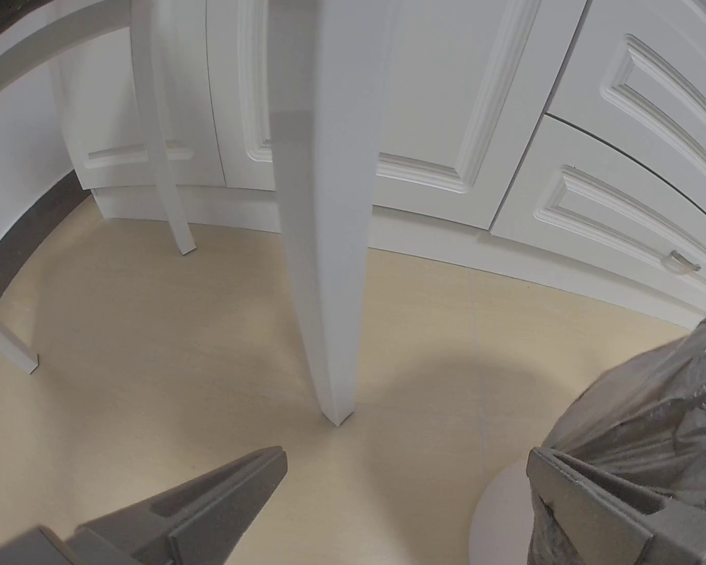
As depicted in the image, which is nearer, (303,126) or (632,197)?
(303,126)

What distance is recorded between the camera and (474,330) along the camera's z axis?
34.3 cm

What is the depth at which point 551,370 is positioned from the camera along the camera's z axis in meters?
0.296

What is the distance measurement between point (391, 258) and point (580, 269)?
340 millimetres

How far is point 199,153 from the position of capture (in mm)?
368

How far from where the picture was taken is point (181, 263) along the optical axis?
1.360ft

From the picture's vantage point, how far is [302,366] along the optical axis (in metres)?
0.300

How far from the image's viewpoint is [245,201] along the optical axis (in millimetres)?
426

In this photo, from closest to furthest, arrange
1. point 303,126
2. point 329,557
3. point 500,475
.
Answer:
point 303,126
point 329,557
point 500,475

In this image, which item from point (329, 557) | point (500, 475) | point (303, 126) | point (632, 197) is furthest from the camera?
point (632, 197)

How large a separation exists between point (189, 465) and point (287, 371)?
0.147 metres

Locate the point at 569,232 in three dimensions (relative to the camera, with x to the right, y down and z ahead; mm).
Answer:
(318, -87, 319)

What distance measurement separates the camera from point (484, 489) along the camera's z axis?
7.83 inches

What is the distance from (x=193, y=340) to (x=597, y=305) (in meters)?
0.689

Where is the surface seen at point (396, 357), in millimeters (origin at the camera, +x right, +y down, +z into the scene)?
(51, 91, 312)

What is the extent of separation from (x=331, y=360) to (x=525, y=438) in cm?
26.4

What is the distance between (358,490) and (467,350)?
0.710 feet

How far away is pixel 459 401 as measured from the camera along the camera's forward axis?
271 mm

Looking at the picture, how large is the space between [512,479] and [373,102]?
0.329 meters

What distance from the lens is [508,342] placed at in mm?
329

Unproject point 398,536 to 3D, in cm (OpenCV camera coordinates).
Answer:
(3.1, 22.9, 17.4)

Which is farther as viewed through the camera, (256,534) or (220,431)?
(220,431)

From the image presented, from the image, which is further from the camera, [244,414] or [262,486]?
[244,414]
